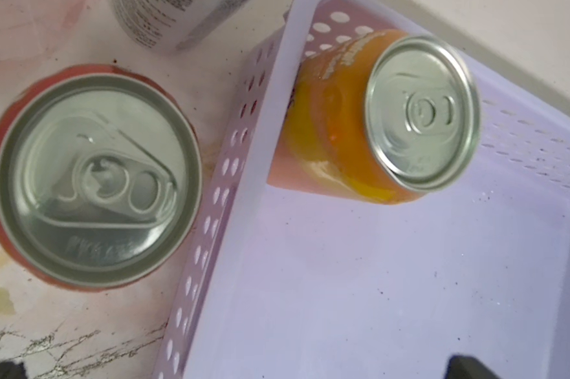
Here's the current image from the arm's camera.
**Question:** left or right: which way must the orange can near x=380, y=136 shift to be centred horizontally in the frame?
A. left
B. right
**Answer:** A

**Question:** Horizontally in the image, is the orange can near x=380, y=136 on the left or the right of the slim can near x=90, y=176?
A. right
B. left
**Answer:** A

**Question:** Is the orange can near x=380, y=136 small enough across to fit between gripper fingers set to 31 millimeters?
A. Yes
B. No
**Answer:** B

